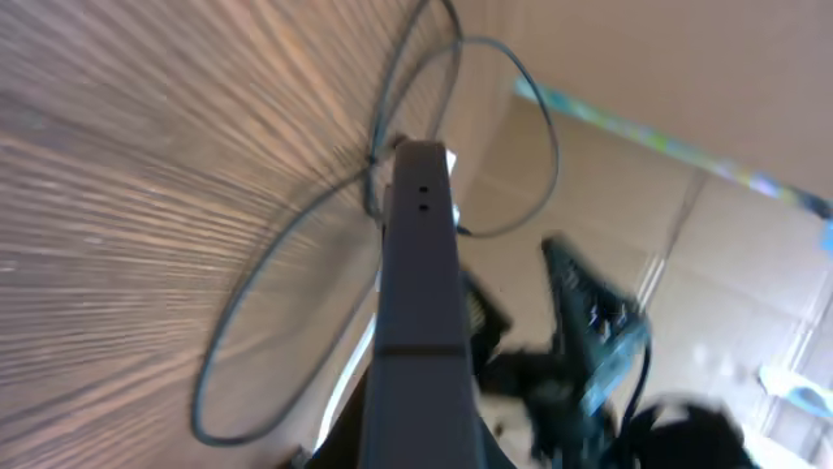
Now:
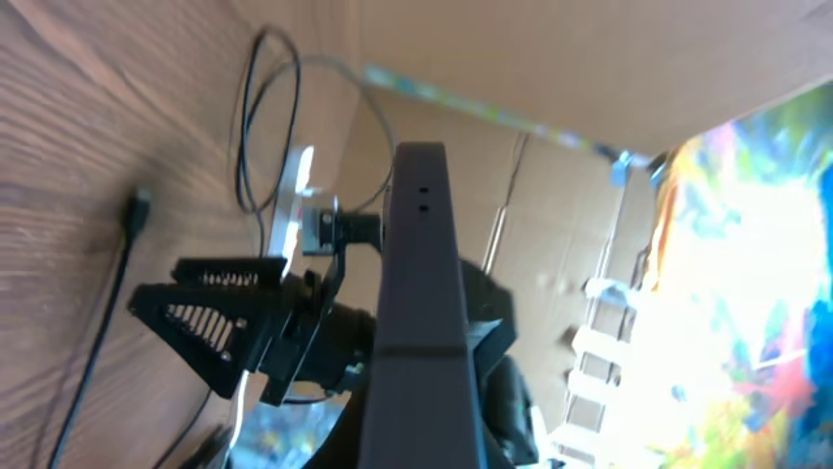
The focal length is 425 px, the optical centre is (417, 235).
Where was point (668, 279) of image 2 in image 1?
out of view
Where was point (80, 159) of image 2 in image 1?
[152, 94]
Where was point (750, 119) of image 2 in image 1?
out of view
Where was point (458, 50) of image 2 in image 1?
[639, 61]
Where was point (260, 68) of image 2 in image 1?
[417, 43]
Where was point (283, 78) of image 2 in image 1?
[439, 62]
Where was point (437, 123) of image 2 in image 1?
[592, 148]
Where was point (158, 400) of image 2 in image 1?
[232, 426]
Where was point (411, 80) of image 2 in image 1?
[569, 96]
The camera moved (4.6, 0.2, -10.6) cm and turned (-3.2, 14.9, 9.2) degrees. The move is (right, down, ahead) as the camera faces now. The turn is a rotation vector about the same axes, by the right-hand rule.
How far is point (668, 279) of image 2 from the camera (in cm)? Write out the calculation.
In image 1: out of view, so can't triangulate
Depth by eye ≈ 114.5 cm
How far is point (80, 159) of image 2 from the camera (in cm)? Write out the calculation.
In image 1: (152, 94)
Lens distortion: small
Corrected for the turn = (152, 94) rotated by (3.2, -14.9, -9.2) degrees = (-74, 95)
Parallax in x = -74 - 80 = -154 px
Pixels from centre = -74 - 417 = -491 px
Depth = (focal length * move right - pixels from centre * move ahead) / parallax = (425 * 4.6 - (-491) * (-10.6)) / (-154) = (1955 - 5204.6) / (-154) = -3249.6 / (-154) = 21.1 cm
